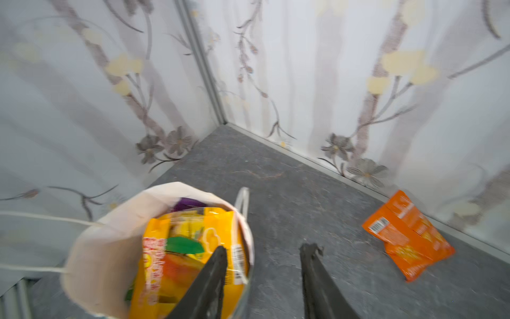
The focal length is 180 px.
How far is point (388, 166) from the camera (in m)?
0.462
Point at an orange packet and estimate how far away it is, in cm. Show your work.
Pixel: (417, 246)
Opposite edges: (389, 254), (428, 220)
Size in the image = sqrt((428 - 389)^2 + (254 - 220)^2) = 52 px
Physical size: about 11.2 cm
Distance from the camera = focal length * physical size / size in the image = 180 * 11.2 / 52 = 38.8 cm
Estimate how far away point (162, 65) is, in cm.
54.7
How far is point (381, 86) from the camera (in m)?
0.367
